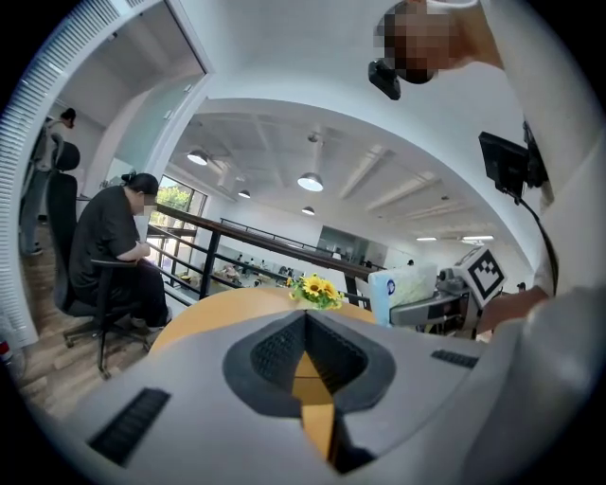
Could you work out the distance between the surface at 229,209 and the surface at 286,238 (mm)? 2746 millimeters.
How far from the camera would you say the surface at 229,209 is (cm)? 567.1 centimeters.
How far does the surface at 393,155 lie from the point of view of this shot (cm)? 246.2 centimeters.
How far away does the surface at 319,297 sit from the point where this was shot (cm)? 48.0 centimeters.
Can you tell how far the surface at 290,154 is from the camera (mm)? 3584 millimeters.
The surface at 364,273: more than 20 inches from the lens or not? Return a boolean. True
